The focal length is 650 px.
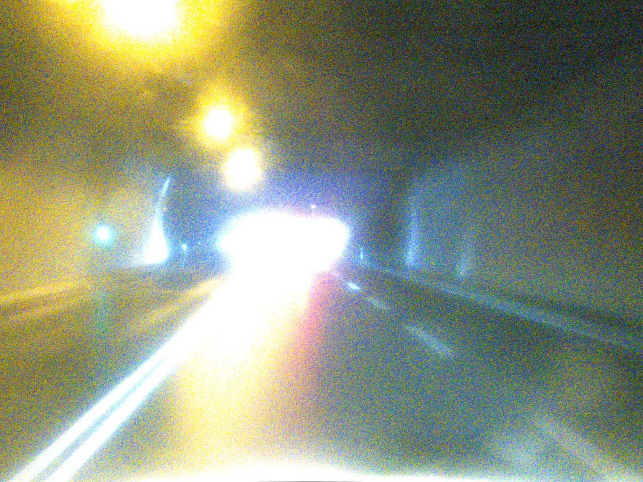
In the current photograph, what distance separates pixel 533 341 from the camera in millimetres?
10174

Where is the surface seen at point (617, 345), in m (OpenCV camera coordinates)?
(4.52, 1.52, 10.02)

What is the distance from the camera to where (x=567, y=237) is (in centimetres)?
1636

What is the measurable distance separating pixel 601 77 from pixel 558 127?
8.73 ft

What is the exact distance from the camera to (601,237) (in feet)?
48.1

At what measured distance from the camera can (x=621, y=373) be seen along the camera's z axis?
778 centimetres

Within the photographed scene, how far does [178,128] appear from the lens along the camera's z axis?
71.3 ft

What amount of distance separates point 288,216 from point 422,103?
12890 mm

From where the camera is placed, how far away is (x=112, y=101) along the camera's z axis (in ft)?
58.2

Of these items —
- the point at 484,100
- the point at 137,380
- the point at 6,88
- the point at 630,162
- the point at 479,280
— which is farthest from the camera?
the point at 479,280

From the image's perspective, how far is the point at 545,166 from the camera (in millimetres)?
17607

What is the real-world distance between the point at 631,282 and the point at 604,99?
11.9 ft

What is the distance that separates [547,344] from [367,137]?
43.0 ft

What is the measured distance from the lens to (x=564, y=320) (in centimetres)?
1269

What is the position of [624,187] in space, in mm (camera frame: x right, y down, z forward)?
(6328, -1059, 13708)

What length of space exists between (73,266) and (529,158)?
14363mm

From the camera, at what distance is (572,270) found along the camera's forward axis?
1616 cm

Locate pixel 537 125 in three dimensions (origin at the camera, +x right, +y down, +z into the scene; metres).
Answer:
(5.57, -2.85, 16.82)

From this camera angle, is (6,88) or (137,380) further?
(6,88)

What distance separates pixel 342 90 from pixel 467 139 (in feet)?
25.5

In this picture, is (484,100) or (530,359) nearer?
(530,359)

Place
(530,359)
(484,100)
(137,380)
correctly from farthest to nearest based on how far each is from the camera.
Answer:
(484,100) > (530,359) > (137,380)

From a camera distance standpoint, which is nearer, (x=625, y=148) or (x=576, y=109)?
(x=625, y=148)
